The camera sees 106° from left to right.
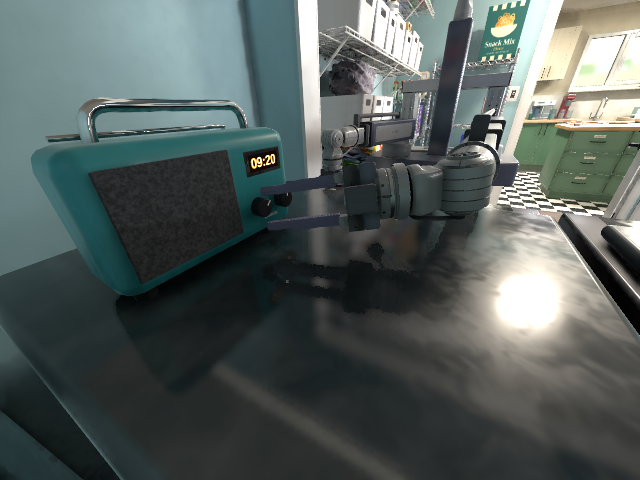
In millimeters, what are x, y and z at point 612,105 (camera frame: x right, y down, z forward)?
(5040, -2318, 4149)

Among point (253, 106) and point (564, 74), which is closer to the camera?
point (253, 106)

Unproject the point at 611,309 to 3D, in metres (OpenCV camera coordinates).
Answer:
(0.272, 0.065, 0.224)

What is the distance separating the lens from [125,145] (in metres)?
0.210

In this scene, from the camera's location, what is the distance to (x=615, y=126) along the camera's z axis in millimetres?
2806

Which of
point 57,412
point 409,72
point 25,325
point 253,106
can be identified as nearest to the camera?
point 25,325

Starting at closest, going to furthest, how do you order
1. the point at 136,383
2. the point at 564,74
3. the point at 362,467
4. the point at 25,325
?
the point at 362,467 → the point at 136,383 → the point at 25,325 → the point at 564,74

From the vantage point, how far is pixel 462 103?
7.633ft

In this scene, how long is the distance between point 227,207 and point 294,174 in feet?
2.512

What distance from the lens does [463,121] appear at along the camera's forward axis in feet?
7.813

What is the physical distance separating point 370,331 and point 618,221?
587 mm

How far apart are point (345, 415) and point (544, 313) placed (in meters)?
0.208

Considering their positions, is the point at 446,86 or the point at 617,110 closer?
the point at 446,86

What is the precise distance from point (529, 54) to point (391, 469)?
3.006 meters

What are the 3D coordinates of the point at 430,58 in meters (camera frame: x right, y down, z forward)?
(1.055, -1.733, 2.300)

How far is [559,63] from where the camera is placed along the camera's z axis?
13.228ft

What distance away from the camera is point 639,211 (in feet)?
6.740

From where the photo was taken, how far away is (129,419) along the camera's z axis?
0.513 feet

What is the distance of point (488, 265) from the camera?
0.293 m

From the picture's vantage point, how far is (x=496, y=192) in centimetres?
248.8

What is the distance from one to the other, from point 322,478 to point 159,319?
0.195 metres

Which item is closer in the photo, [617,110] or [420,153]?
[420,153]

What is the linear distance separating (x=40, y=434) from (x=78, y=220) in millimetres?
788
